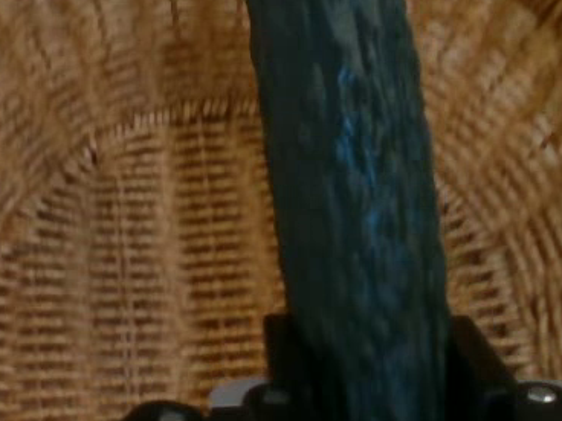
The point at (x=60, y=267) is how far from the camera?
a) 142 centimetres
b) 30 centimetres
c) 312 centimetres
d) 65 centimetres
b
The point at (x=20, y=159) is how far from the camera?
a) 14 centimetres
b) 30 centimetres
b
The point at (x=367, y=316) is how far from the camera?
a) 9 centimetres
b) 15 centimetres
b
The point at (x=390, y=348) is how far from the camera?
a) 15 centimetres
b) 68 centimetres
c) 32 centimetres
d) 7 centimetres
a
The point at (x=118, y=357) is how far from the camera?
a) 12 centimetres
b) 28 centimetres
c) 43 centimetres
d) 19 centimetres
b
